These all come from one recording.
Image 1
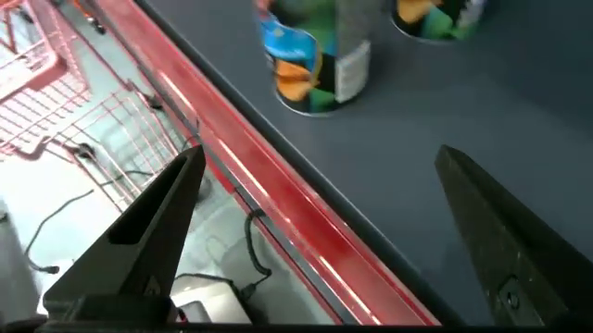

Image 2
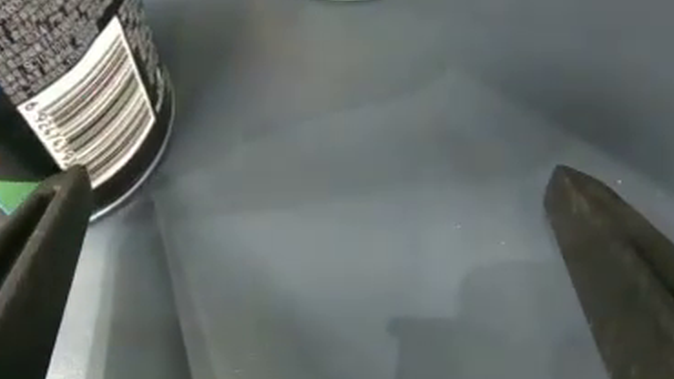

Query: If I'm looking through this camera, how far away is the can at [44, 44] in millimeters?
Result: 87
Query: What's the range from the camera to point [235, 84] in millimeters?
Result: 153
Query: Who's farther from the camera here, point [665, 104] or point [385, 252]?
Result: point [665, 104]
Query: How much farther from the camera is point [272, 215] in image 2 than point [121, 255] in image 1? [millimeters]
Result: 67
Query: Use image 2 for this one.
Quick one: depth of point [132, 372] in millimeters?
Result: 120
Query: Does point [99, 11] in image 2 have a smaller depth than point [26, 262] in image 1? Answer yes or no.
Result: Yes.
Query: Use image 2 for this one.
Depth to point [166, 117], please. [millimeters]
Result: 139
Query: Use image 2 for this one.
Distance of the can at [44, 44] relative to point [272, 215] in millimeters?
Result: 66
